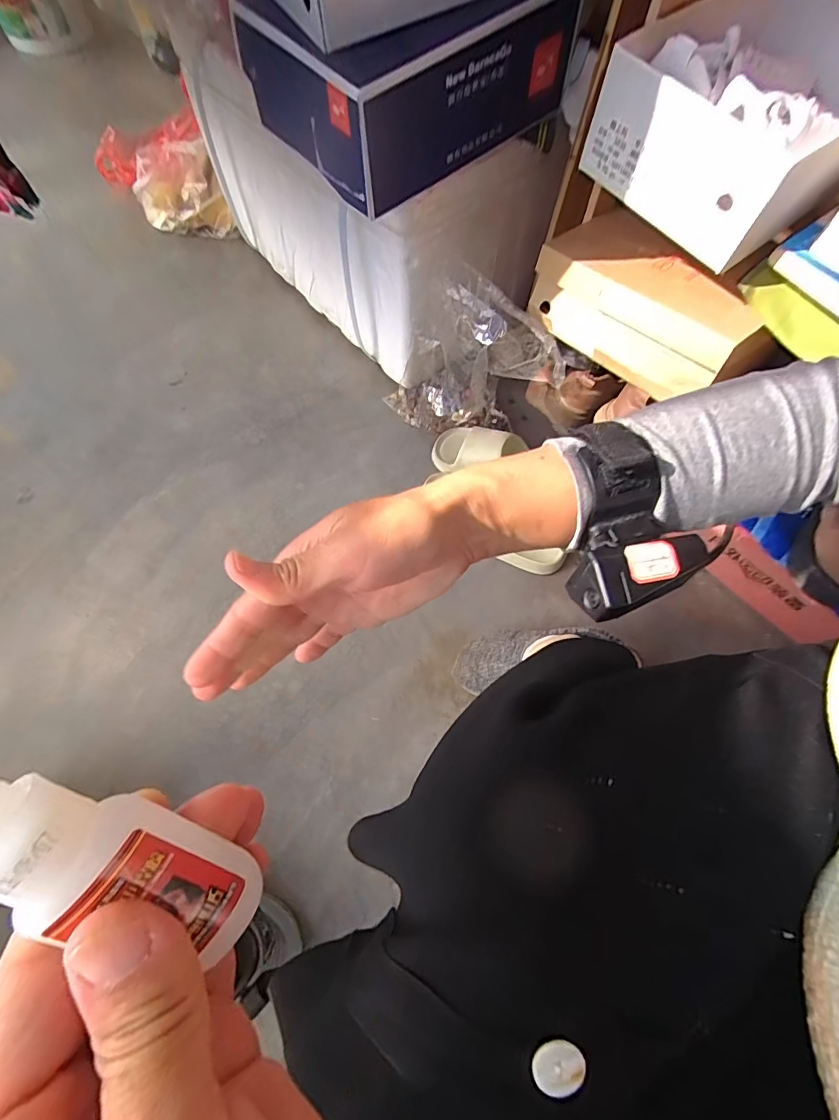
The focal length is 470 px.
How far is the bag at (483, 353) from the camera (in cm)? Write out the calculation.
Edge pixels: (433, 275), (559, 383)
True size ≈ 26.0 cm
Size in pixels = √((559 − 433)² + (383 − 275)²) = 166 px
Distance from the camera = focal length × true size ÷ size in pixels = 470 × 26.0 ÷ 166 = 73.6 cm
